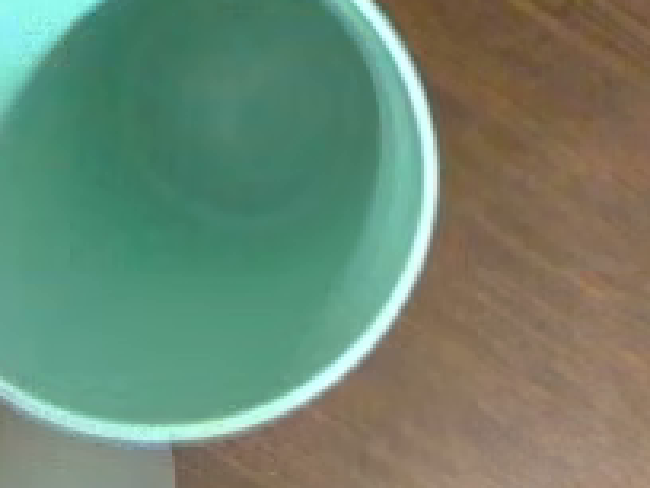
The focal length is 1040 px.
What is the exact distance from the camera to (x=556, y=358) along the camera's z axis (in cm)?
23.9

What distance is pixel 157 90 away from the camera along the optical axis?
9.02 inches

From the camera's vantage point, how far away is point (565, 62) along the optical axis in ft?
0.73

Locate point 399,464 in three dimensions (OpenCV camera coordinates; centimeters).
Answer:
(1.9, 5.3, 24.8)

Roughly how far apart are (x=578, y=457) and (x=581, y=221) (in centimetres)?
5.9

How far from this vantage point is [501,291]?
9.28 inches

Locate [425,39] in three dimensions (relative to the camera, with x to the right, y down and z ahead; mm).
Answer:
(22, -44, 223)

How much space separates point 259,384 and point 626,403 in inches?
4.48

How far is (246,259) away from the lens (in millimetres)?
221

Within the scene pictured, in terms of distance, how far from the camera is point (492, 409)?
9.57 inches

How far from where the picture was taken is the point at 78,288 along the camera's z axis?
0.19 metres

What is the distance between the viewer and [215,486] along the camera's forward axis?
253mm

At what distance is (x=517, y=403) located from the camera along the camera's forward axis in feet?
0.79

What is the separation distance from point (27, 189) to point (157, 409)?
0.170 ft

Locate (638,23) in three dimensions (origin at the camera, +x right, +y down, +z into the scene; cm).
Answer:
(6.9, -4.8, 21.8)
